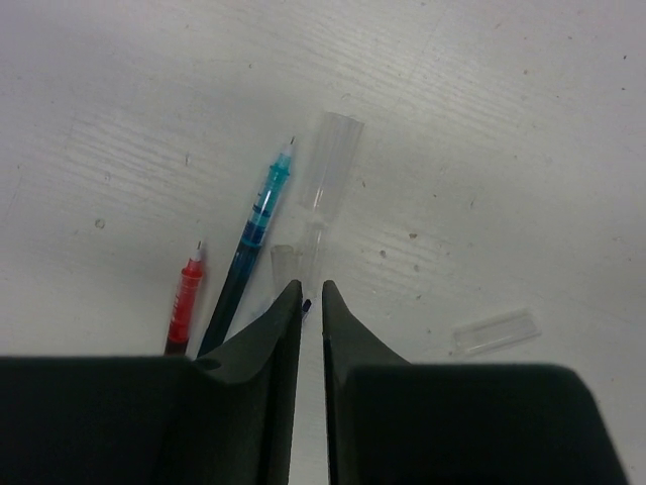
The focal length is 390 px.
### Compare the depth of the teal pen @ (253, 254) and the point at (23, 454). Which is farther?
the teal pen @ (253, 254)

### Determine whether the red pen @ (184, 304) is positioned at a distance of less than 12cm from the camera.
no

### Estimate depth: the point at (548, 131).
16.8cm

